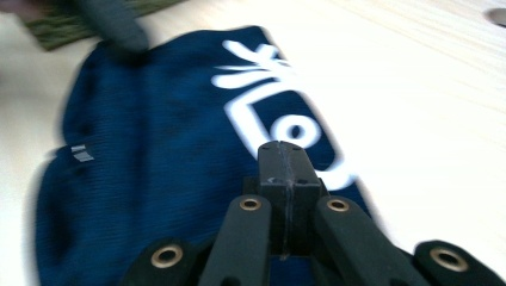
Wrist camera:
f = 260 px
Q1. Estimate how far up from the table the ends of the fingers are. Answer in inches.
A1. 2.6 inches

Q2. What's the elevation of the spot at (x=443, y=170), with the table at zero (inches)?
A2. 0.0 inches

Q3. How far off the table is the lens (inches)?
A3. 6.4 inches

